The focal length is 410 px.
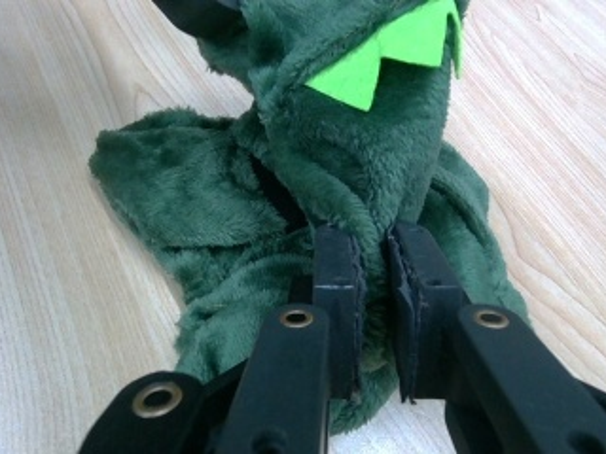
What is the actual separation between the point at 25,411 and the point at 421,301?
146 millimetres

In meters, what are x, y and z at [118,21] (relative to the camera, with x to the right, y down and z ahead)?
(-0.107, -0.120, 0.247)

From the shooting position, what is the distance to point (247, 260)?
160 millimetres

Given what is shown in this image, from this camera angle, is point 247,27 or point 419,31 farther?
point 247,27

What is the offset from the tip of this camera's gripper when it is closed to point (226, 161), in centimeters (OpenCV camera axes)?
(-4.9, -3.4, 6.5)

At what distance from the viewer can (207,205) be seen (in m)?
0.16

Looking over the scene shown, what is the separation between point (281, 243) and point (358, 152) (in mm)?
79

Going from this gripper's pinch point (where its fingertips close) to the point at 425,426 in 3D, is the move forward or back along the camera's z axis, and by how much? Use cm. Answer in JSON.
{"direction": "forward", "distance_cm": 4.1}

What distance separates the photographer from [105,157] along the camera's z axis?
172mm

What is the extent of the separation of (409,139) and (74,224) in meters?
0.15

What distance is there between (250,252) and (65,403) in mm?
82

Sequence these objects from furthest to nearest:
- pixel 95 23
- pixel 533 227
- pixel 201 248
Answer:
pixel 95 23, pixel 533 227, pixel 201 248

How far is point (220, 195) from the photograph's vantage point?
16.5cm

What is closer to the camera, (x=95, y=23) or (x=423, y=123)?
(x=423, y=123)

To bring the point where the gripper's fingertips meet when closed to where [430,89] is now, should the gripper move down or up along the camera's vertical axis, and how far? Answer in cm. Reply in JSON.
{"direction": "up", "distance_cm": 3.8}

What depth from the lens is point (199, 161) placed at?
0.560 feet

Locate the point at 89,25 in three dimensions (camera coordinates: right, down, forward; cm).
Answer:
(-12.1, -11.5, 24.3)

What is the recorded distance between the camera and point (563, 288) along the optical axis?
187 mm

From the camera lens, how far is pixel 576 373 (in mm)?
168

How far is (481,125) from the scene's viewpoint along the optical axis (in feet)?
0.77

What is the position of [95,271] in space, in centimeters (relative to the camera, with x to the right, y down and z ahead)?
(-8.3, 1.8, 17.2)

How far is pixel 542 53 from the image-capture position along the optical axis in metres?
0.28

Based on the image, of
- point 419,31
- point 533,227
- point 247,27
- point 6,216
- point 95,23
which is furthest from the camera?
point 95,23

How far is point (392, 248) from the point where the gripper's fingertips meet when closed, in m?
0.03

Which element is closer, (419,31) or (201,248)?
(419,31)

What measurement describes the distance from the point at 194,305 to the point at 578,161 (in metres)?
0.23

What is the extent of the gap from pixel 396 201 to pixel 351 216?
1.2 centimetres
